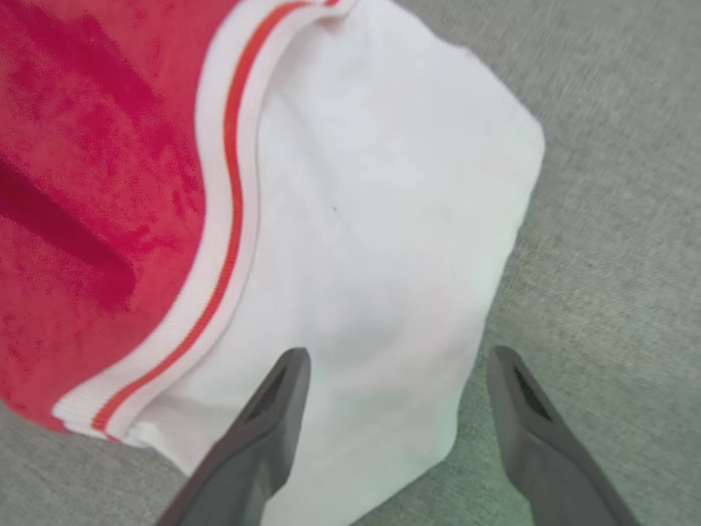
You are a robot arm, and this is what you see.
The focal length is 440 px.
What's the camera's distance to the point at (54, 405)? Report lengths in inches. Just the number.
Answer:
4.0
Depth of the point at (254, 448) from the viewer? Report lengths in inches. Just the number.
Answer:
3.0
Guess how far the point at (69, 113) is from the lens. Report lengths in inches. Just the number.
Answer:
5.7
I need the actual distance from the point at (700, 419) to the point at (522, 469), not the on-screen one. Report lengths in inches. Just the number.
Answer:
2.9
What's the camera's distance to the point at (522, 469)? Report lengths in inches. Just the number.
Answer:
3.0
